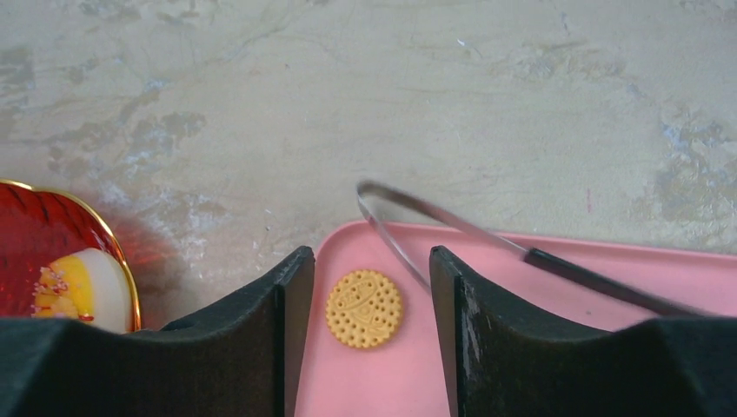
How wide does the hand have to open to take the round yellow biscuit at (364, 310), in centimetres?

4.7cm.

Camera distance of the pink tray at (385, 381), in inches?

8.8in.

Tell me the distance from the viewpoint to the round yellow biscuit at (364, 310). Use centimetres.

23.2cm.

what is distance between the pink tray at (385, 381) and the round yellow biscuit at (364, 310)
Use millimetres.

43mm.

